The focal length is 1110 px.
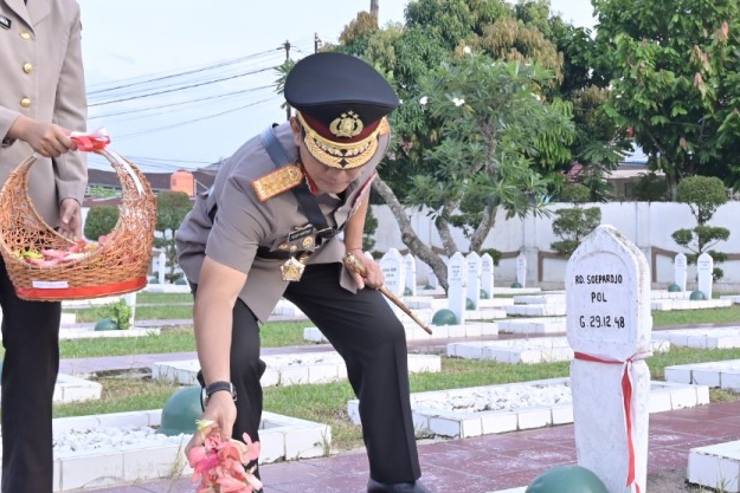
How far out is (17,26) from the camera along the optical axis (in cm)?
375

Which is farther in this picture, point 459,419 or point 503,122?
point 503,122

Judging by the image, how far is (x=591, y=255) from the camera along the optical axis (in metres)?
3.73

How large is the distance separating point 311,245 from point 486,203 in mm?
17071

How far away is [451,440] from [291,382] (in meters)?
2.38

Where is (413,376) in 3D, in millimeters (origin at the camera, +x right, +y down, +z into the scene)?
(358, 1045, 8997)

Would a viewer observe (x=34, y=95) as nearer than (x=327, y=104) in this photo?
No

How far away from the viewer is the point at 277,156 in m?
3.57

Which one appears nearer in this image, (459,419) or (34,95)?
(34,95)

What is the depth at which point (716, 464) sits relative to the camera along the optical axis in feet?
15.6

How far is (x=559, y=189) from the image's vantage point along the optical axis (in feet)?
89.6

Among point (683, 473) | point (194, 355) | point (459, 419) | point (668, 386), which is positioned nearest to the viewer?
point (683, 473)

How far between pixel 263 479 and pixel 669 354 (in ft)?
20.3

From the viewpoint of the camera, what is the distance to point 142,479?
16.8 feet

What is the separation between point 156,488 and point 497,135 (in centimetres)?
1534

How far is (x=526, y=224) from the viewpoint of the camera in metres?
27.9

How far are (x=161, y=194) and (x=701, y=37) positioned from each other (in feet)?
55.5

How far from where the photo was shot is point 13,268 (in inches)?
135

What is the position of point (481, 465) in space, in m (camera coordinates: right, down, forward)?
(0.54, 1.05, 5.36)

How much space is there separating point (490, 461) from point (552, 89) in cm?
2385

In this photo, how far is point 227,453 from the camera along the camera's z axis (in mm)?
3000

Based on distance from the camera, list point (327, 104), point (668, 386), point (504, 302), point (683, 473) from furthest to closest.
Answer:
point (504, 302), point (668, 386), point (683, 473), point (327, 104)

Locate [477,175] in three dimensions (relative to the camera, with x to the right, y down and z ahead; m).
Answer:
(1.92, -1.27, 19.75)
